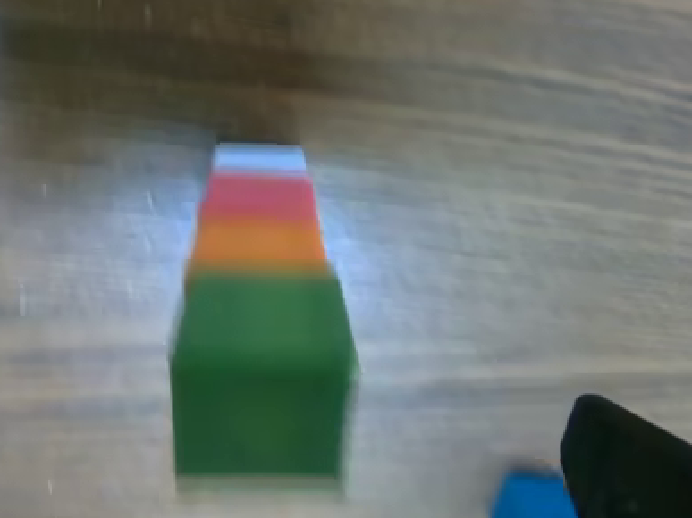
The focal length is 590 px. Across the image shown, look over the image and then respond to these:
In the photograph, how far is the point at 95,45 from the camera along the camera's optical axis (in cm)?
15.2

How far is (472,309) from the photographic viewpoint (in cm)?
20.3

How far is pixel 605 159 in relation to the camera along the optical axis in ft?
0.606

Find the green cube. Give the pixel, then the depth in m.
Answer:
(261, 372), 0.080 m

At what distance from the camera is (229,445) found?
3.33 inches

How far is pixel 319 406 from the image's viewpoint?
8.3cm

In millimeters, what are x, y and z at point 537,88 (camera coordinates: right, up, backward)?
(54, 49, -173)

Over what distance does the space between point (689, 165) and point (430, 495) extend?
0.150 m

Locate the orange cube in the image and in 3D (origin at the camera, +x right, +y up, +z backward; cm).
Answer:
(258, 243), at (-1.6, 0.3, -10.7)

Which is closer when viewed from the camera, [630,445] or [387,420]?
[630,445]

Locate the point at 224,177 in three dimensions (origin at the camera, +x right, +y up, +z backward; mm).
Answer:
(-30, 20, -139)

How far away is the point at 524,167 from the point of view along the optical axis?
183mm

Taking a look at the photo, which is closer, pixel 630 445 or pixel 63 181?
pixel 630 445

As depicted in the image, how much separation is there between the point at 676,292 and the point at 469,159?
0.089m

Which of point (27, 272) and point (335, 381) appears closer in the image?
point (335, 381)

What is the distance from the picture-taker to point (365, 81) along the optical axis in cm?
16.6

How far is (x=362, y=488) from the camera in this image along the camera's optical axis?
0.235 m

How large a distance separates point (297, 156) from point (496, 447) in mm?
139

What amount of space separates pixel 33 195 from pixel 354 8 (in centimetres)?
11.0
